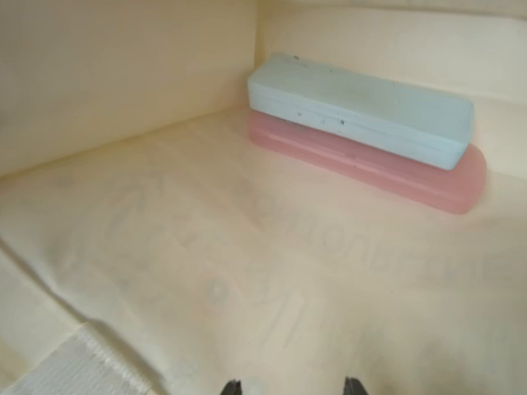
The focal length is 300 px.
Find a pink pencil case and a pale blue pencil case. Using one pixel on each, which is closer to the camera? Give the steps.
Pink pencil case: pixel (339, 155), depth ≈ 24.7 cm
Pale blue pencil case: pixel (415, 122), depth ≈ 21.8 cm
Comparison: 21.8 < 24.7
Closer to the camera: pale blue pencil case
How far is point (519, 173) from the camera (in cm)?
24.7
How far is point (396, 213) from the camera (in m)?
0.227
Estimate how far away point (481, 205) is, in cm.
23.2
